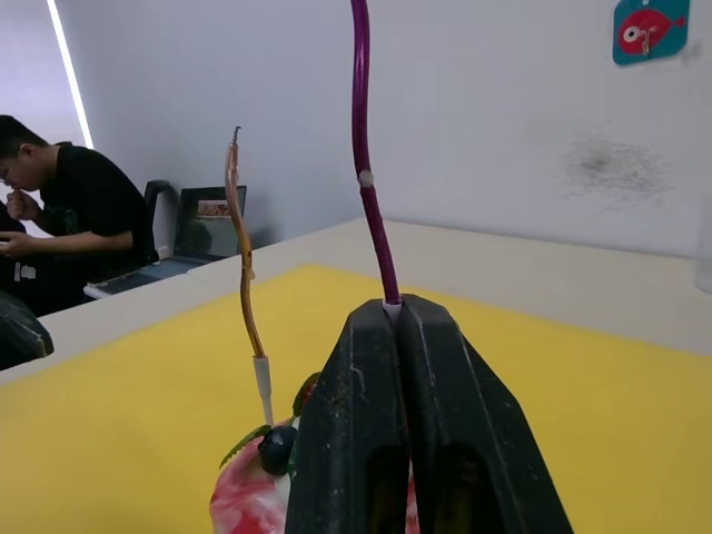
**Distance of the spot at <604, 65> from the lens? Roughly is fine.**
Approx. 56 centimeters.

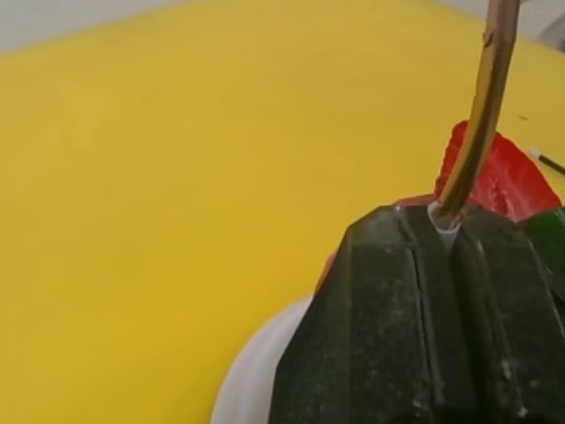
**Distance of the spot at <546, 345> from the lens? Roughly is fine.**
Approx. 6 centimeters.

